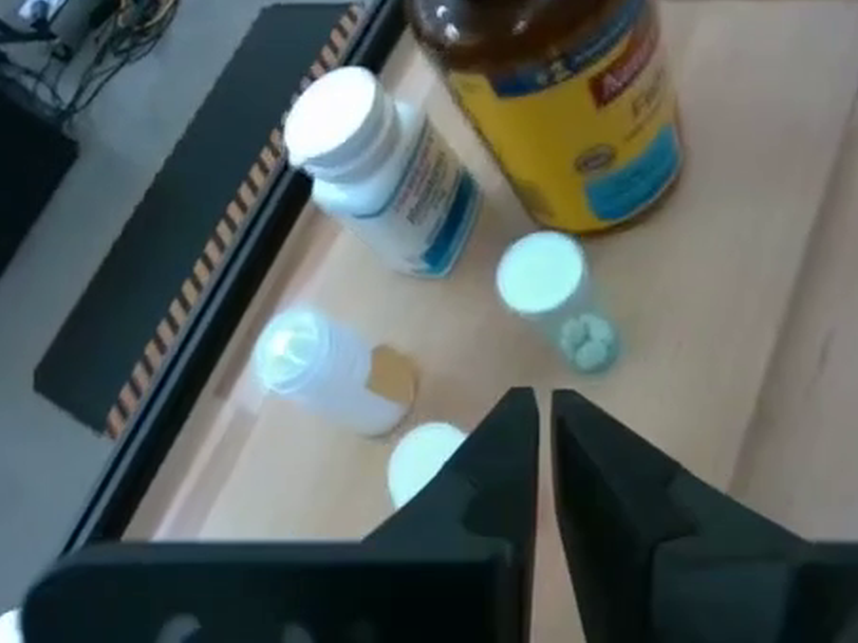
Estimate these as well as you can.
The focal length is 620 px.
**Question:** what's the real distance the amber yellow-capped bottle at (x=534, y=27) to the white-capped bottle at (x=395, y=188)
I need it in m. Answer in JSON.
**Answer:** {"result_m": 0.083}

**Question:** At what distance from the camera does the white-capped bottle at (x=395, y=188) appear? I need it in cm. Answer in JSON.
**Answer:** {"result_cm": 22.8}

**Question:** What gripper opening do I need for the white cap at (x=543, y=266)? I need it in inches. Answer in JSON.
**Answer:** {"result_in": 1.1}

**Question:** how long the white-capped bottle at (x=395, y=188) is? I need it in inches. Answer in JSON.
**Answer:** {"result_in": 3.5}

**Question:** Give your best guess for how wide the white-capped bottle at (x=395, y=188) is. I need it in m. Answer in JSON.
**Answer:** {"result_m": 0.051}

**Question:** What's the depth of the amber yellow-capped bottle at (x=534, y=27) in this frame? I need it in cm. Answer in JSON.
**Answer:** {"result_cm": 16.7}

